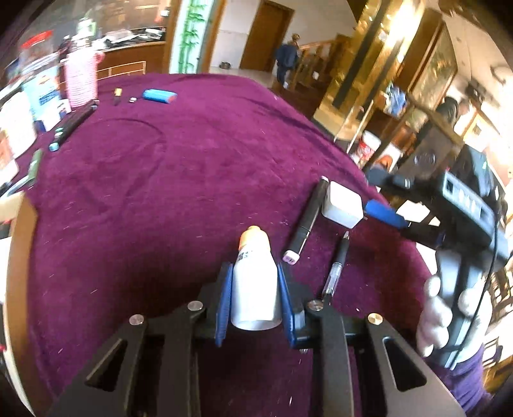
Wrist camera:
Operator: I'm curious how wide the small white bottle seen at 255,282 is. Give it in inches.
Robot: 1.0 in
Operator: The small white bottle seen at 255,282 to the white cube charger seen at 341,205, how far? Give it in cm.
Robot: 16.6 cm
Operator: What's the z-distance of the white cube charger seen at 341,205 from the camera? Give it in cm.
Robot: 21.9 cm
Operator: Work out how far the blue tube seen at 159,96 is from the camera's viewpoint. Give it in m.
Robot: 0.315 m
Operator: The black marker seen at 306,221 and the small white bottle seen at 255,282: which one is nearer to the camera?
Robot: the small white bottle
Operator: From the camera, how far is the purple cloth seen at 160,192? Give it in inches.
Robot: 7.5 in
